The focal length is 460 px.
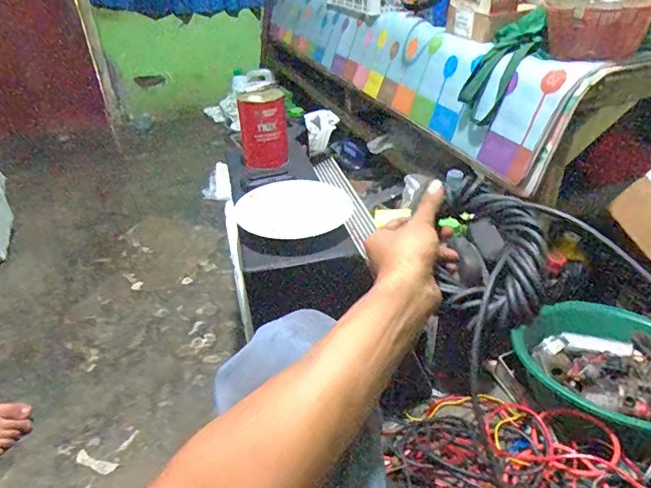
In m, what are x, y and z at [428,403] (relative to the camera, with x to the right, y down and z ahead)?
(0.207, 0.321, 0.923)

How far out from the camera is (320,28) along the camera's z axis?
178.1 centimetres

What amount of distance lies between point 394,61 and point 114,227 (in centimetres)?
96.0

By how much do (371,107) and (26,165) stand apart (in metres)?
1.07

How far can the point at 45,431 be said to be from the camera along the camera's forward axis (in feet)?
2.93

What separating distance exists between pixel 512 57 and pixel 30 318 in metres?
1.29

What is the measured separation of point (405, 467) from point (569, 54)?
788mm

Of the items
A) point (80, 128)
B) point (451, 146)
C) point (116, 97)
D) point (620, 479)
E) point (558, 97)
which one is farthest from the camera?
point (116, 97)

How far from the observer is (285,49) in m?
2.25

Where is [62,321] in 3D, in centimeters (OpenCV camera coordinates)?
(-65.1, 19.3, 114.0)

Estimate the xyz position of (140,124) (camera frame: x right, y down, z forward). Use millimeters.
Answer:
(-886, -573, 2200)

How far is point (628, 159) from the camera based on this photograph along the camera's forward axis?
3.088 feet

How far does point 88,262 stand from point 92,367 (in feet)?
1.36

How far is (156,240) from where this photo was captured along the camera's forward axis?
1403mm

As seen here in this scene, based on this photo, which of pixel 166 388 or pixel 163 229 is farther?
pixel 163 229

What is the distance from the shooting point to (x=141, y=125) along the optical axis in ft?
7.24

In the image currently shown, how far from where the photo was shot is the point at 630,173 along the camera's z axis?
0.96m

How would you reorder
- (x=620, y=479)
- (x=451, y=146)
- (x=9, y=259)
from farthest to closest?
1. (x=9, y=259)
2. (x=451, y=146)
3. (x=620, y=479)

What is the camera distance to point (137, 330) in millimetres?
1135

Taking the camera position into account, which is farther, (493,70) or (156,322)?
(156,322)

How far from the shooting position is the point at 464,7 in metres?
1.04

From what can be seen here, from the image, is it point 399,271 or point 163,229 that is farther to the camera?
point 163,229

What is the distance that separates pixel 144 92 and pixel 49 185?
0.85 metres
